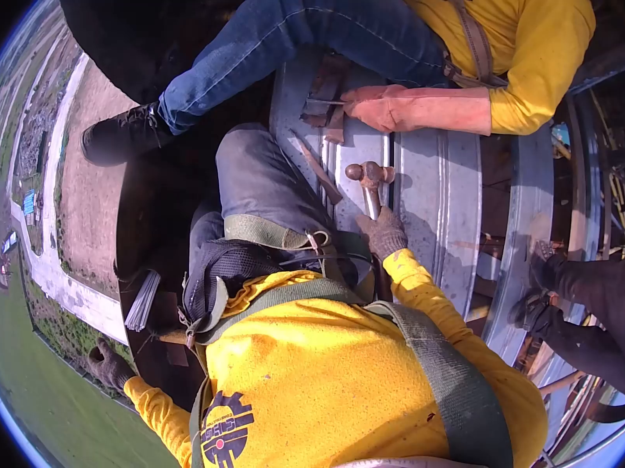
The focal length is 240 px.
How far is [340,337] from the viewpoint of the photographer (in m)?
0.246

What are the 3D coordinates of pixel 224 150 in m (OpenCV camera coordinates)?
(-0.192, -0.180, 0.473)

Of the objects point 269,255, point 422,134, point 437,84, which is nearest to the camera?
point 269,255

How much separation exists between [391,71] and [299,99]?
9.39 inches

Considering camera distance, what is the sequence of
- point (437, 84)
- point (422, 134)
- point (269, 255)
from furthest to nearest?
point (422, 134) > point (437, 84) > point (269, 255)

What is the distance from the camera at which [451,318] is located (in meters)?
0.337

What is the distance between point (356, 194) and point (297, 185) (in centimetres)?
16.1

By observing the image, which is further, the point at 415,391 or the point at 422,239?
the point at 422,239

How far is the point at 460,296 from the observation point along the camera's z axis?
0.595 meters

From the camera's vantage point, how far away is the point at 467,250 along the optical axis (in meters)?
0.585

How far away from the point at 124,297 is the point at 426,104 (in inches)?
31.21

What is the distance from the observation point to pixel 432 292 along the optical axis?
378 mm

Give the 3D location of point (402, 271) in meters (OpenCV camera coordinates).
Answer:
(0.157, 0.066, 0.400)

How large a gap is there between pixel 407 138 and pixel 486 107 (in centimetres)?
28.0

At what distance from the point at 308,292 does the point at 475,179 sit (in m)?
0.596

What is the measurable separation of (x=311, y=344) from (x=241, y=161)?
1.159 ft

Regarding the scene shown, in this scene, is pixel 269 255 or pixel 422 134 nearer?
pixel 269 255

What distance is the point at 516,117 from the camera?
0.862 feet

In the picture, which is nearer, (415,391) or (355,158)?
(415,391)

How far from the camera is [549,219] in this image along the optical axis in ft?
1.963

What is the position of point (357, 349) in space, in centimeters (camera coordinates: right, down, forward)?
(4.4, 11.6, 21.9)

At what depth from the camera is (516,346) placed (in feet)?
2.169

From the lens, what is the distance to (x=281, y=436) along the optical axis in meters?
0.144
